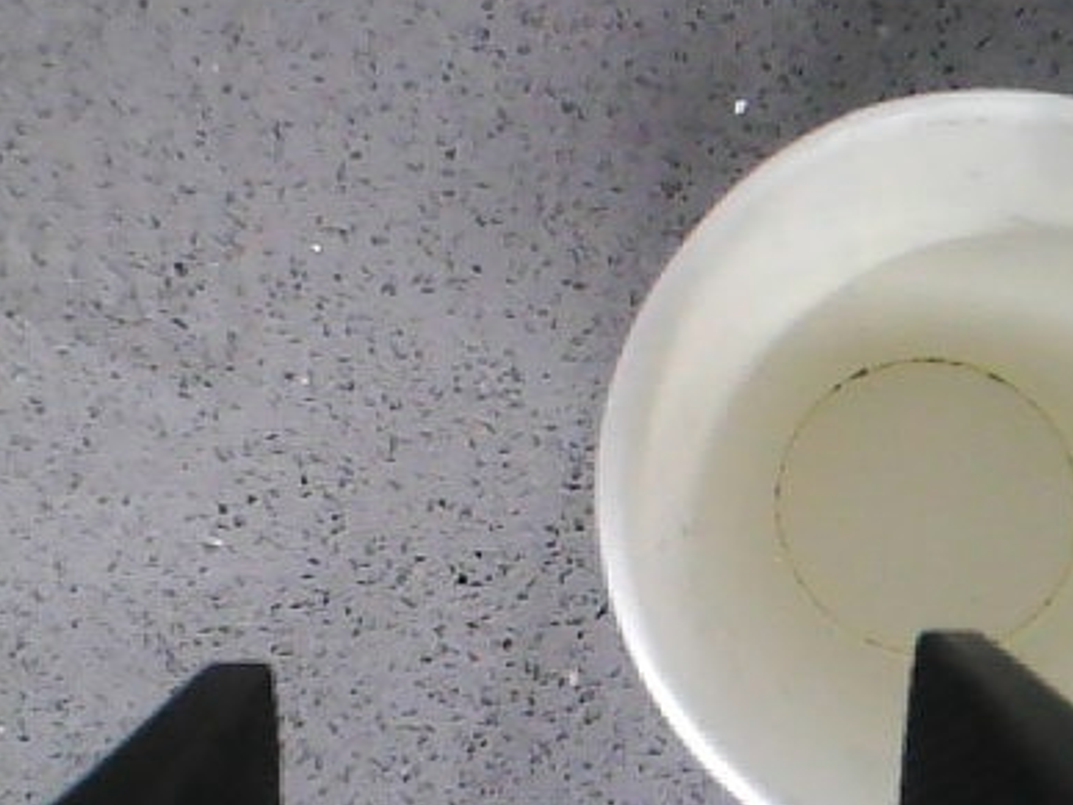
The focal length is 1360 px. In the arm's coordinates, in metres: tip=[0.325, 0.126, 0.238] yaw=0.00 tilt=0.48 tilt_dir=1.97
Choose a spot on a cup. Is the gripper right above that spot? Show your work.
Cup: pixel (963, 424)
Spot straight below the gripper: (642, 677)
Gap right in the image ≈ 0.046 m
Gap up in the image ≈ 0.033 m
Image right, in the arm's axes = (cos(yaw), sin(yaw)) = (cos(0.00), sin(0.00)) = (1.000, 0.000)
Image up, in the arm's axes = (-sin(yaw), cos(yaw)) = (0.000, 1.000)
Move = gap right × image right + gap up × image up = 0.046 × (1.000, 0.000) + 0.033 × (0.000, 1.000) = (0.046, 0.033) m
New position = tip + move = (0.325, 0.126) + (0.046, 0.033) = (0.371, 0.159) m
Length of the move = √(0.046² + 0.033²) = 0.057 m
Lined up (within 0.02 m)? 0.057 ≥ 0.02, so no
